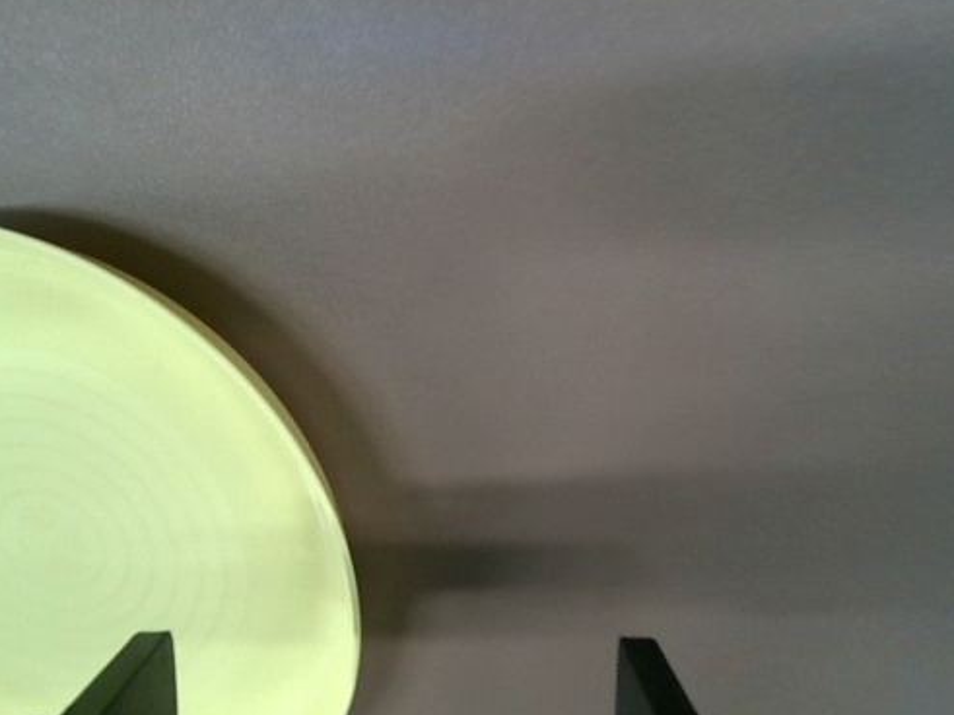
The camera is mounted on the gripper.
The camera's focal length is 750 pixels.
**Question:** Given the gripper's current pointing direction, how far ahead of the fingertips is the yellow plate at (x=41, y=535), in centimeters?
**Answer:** 3.8 cm

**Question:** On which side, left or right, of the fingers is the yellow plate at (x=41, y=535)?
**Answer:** left

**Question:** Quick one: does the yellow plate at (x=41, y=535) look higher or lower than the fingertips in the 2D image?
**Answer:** higher

